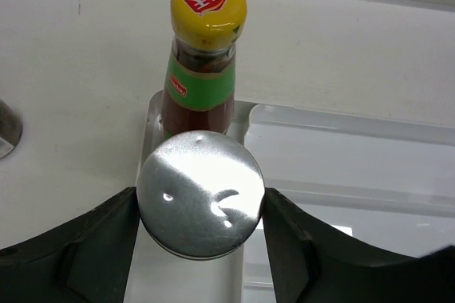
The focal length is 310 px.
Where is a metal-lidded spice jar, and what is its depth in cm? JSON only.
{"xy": [200, 184], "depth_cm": 13.3}
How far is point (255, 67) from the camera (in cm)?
35.1
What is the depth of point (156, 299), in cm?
26.7
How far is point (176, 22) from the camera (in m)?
0.132
